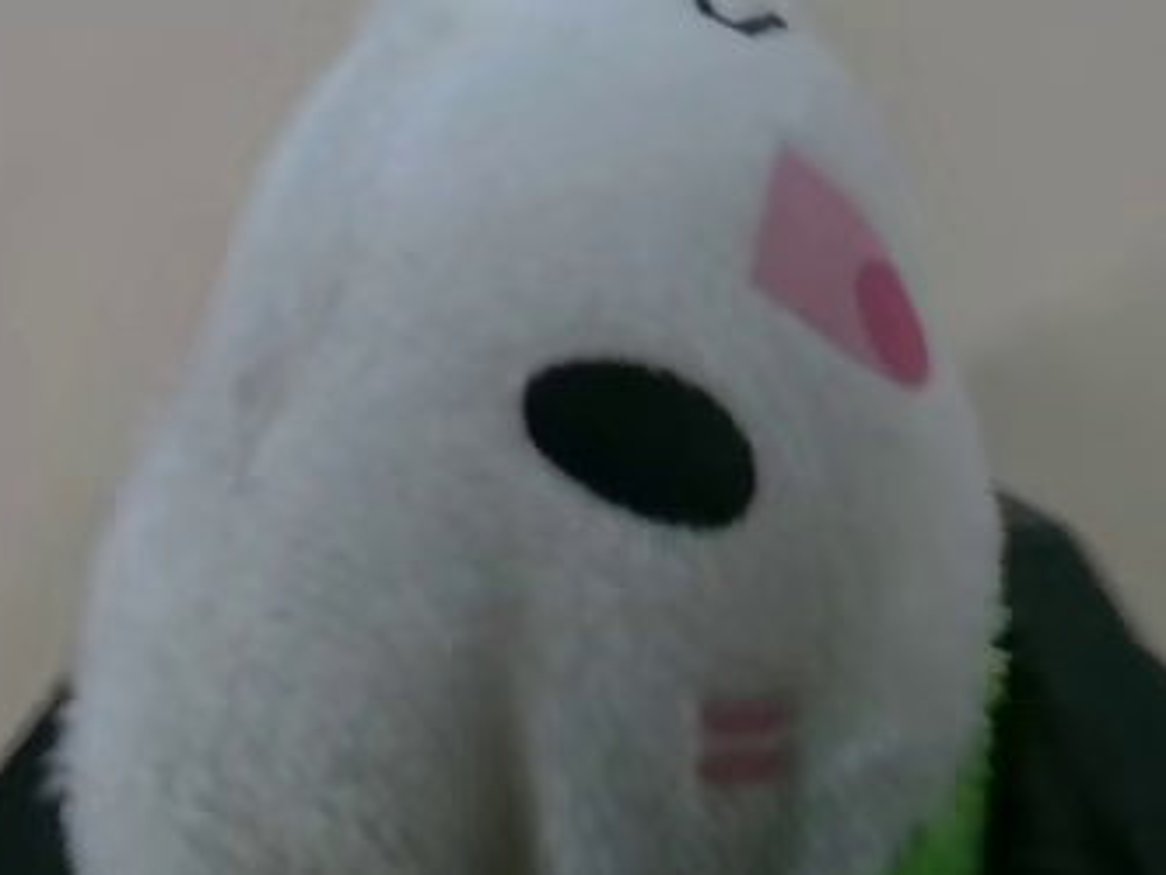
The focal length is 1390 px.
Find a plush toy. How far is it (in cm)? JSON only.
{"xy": [544, 596], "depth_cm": 5.8}
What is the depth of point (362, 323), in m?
0.06
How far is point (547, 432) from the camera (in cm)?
6.1
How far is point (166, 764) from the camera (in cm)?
5.7
